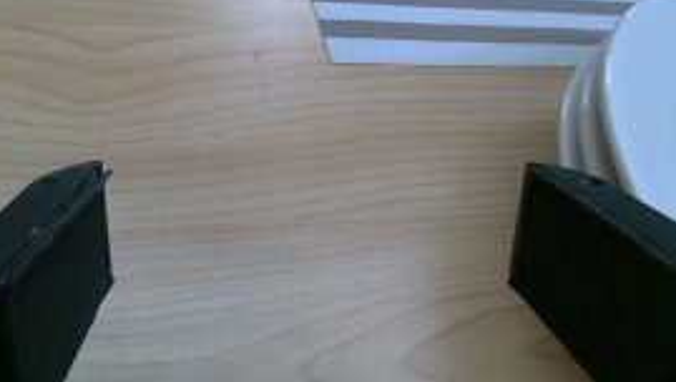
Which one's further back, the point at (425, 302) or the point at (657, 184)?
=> The point at (425, 302).
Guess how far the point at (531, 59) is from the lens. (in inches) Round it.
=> 10 inches.
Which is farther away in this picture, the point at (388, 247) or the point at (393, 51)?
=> The point at (393, 51).
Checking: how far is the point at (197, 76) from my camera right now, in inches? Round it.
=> 7 inches.
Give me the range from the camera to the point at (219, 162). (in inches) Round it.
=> 7 inches.
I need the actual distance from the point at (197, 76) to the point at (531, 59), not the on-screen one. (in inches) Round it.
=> 6 inches.
